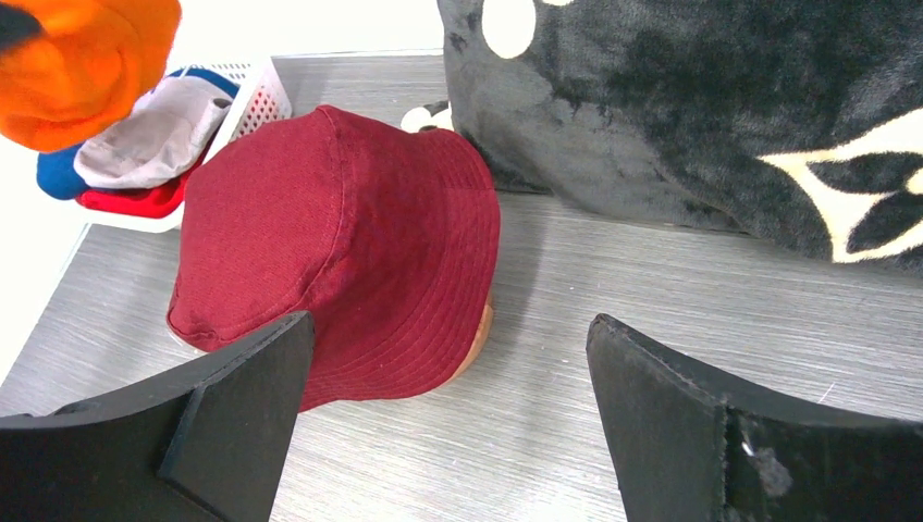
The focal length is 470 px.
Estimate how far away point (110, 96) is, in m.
0.41
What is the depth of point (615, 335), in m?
0.12
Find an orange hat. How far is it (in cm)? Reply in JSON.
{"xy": [78, 75], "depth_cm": 38.1}
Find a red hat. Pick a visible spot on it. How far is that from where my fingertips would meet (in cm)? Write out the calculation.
Where the fingertips would meet: pixel (446, 324), depth ~ 14.9 cm
Red hat: pixel (341, 220), depth ~ 23.9 cm
Forward = object depth - fingertip depth = 23.9 - 14.9 = 9.0 cm
Right of the fingertips ~ -5.5 cm
Down from the fingertips ~ -4.2 cm
Total distance = sqrt(forward**2 + right**2 + down**2) = sqrt(9.0**2 + (-5.5)**2 + (-4.2)**2) = 11.4 cm
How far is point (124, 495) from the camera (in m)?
0.07
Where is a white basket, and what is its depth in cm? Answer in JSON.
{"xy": [260, 106], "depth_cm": 54.0}
